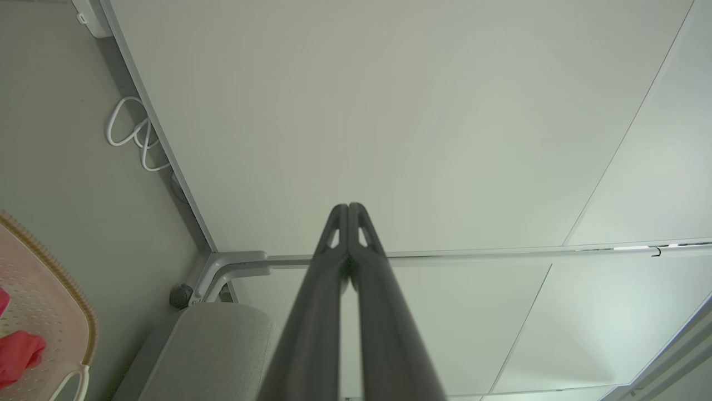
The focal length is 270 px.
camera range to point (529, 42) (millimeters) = 570
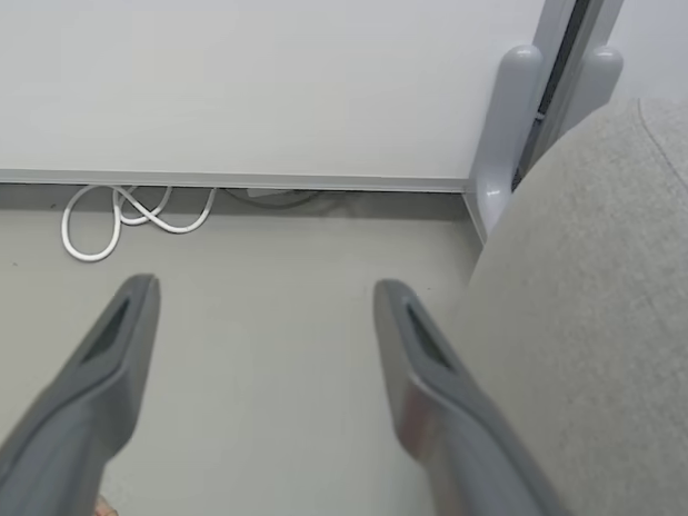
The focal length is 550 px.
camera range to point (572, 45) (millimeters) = 584
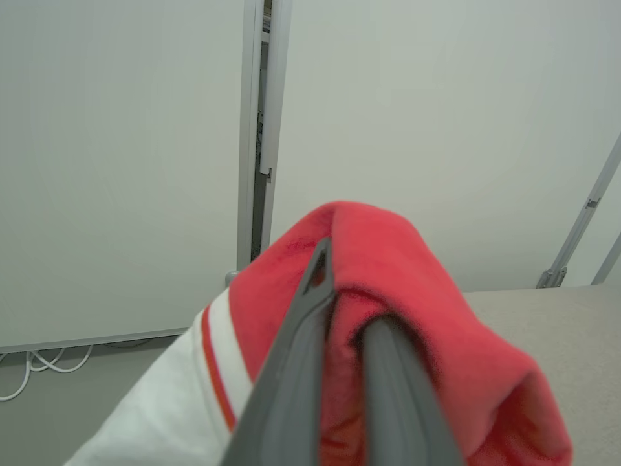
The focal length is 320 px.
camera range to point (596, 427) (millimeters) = 342
